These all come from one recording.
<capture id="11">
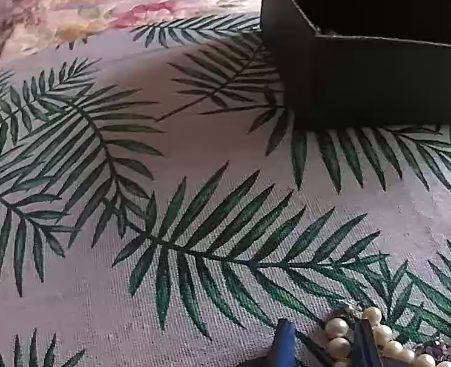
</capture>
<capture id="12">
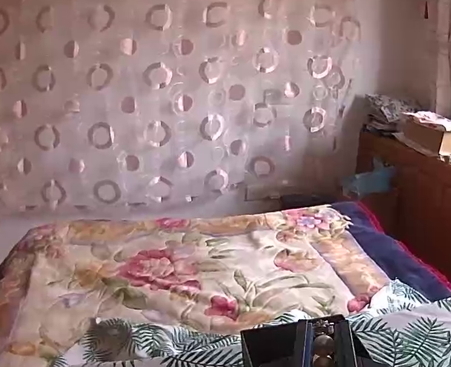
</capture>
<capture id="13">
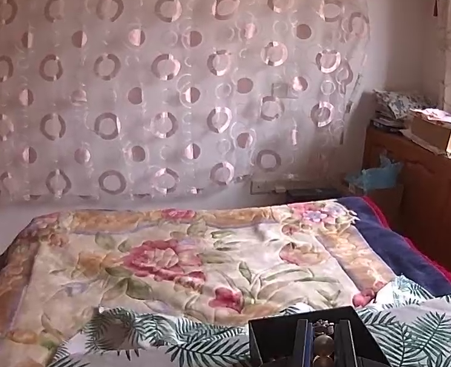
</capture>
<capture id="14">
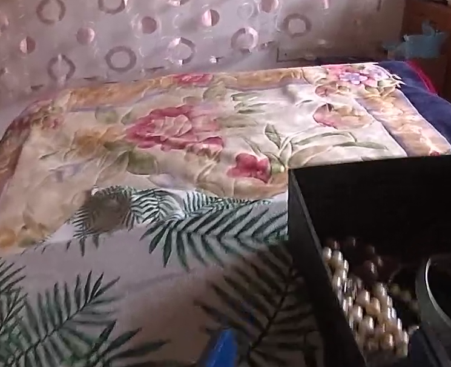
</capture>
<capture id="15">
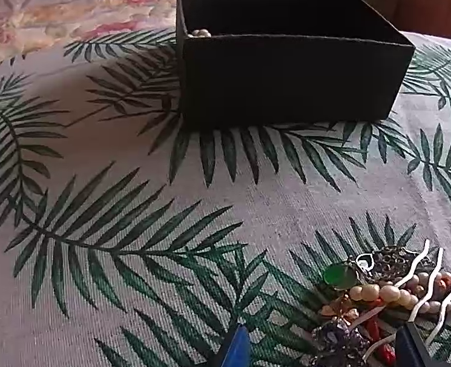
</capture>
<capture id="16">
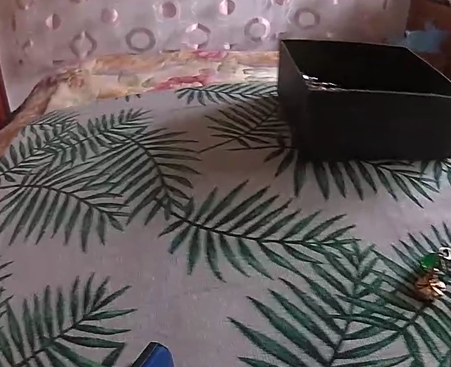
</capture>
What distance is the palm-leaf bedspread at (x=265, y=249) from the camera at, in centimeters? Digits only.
19.7
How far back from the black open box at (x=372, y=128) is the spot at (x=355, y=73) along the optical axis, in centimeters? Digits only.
9.4
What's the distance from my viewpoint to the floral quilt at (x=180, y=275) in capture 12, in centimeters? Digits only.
115.0
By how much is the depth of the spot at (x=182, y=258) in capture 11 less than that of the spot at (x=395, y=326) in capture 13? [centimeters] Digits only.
29.6
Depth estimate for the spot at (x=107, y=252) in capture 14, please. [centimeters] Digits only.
25.9
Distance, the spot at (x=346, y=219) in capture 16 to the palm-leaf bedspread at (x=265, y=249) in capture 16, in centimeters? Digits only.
5.4
